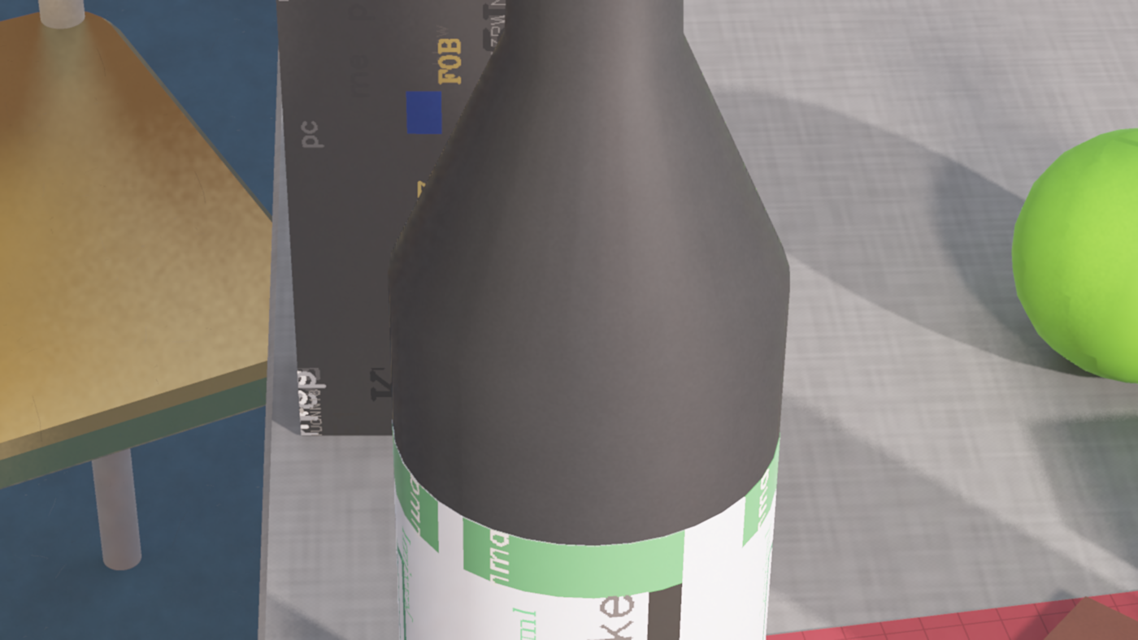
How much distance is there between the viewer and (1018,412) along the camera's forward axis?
0.796m

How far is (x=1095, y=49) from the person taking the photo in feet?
3.143

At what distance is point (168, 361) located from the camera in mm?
1503

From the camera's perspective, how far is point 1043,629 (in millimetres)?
722

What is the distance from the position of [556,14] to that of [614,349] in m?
0.061

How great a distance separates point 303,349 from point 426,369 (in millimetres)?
256

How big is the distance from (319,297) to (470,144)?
25.9 centimetres

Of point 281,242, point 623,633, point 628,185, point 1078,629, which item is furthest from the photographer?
point 281,242

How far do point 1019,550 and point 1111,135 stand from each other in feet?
0.418

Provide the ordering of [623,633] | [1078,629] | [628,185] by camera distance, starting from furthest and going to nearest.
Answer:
[1078,629]
[623,633]
[628,185]

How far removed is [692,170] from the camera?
49.6cm

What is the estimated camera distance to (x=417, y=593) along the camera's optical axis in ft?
1.810

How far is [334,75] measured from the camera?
0.713 metres

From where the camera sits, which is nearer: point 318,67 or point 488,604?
point 488,604

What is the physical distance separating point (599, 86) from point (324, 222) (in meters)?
0.265

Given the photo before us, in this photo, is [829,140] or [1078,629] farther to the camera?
[829,140]

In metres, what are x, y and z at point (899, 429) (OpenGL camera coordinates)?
(0.093, -0.031, -0.789)

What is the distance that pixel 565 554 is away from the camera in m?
0.520

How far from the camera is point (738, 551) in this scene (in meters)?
0.538

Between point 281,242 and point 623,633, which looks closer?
point 623,633

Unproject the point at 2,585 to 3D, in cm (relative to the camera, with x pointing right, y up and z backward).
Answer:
(-41.3, -19.4, -204.1)

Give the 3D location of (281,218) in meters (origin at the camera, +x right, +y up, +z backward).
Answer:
(-0.089, 0.031, -0.870)

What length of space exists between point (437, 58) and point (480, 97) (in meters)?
0.212
